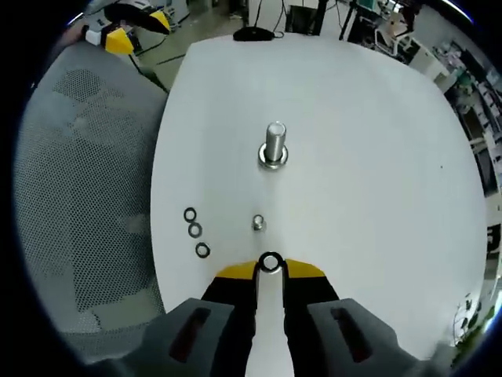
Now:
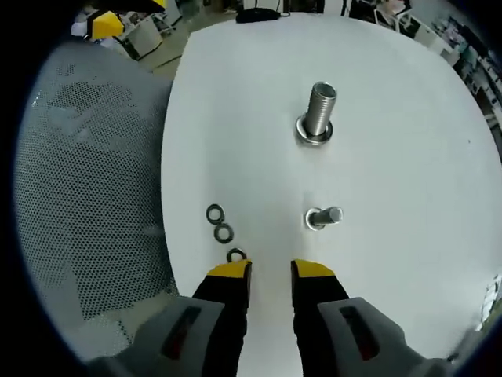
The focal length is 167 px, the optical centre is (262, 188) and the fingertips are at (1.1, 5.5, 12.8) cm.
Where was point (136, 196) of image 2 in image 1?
[128, 189]
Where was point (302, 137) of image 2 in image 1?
[262, 161]
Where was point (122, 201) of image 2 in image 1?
[115, 192]
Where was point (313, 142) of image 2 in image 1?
[270, 166]
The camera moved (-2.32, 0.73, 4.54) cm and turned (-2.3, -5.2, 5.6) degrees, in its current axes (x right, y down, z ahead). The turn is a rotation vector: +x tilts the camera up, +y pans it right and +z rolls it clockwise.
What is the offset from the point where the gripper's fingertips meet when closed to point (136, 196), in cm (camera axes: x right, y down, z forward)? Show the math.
In image 1: (128, 189)
Lens distortion: too large to triangulate
Estimated depth ≈ 16.5 cm
Right of the camera ≈ -15.7 cm
Down from the camera ≈ 1.0 cm
From the fingertips = (right, down, depth) - fingertips = (-15.7, 1.0, 16.5) - (1.1, 5.5, 12.8) = (-16.8, -4.5, 3.7) cm
Between the fingers? no
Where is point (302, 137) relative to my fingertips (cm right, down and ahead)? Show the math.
In image 1: (262, 161)
Lens distortion: small
With the camera's turn undone = (262, 161) rotated by (2.3, 5.2, -5.6) degrees = (274, 153)
Shift in x = 274 - 302 = -28 px
Pixels from centre = 274 - 262 = 12 px
Depth = (focal length × move right - pixels from centre × move ahead) / shift = (167 × (-2.32) - 12 × 4.54) / (-28) = (-387.44 - 54.48) / (-28) = -441.92 / (-28) = 15.8 cm
Right of the camera ≈ 4.0 cm
Down from the camera ≈ -5.2 cm
From the fingertips = (right, down, depth) - fingertips = (4.0, -5.2, 15.8) - (1.1, 5.5, 12.8) = (2.9, -10.7, 3.0) cm
Between the fingers? no
